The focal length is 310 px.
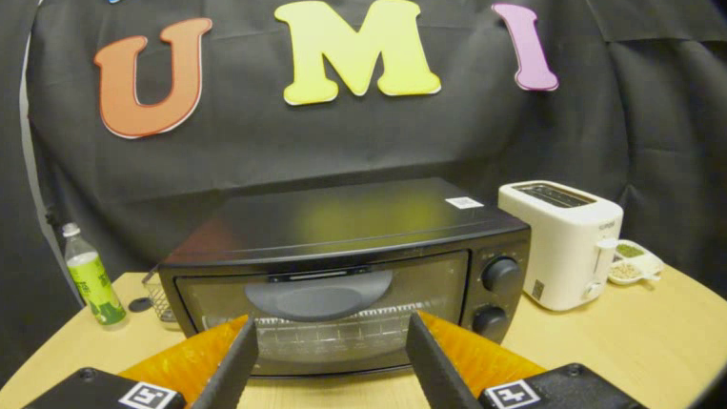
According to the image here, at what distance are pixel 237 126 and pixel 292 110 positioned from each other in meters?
0.119

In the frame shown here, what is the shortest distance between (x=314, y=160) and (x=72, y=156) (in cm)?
60.1

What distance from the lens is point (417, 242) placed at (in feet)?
0.763

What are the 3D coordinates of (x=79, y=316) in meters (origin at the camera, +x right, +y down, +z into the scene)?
(-0.522, 0.244, 0.359)

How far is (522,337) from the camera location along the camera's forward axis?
0.332 metres

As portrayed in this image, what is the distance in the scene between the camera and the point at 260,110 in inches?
22.90

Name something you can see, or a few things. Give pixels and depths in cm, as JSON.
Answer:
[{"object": "bottle", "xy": [93, 276], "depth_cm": 31.9}, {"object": "white toaster", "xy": [561, 243], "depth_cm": 33.2}, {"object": "curved handle", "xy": [319, 294], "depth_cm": 21.3}]

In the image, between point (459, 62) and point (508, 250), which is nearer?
point (508, 250)

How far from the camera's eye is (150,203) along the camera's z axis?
1.827 ft

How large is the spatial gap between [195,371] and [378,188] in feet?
1.182

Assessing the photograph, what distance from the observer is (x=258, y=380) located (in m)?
0.289

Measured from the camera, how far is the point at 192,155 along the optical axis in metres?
0.563

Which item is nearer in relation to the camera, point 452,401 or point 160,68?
point 452,401

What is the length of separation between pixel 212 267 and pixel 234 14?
67.2 centimetres

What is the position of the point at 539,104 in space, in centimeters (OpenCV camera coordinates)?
(46.6, -29.5, 68.1)

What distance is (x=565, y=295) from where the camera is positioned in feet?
1.129

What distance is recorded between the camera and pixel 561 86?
2.276ft

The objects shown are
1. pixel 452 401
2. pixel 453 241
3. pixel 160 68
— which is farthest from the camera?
pixel 160 68
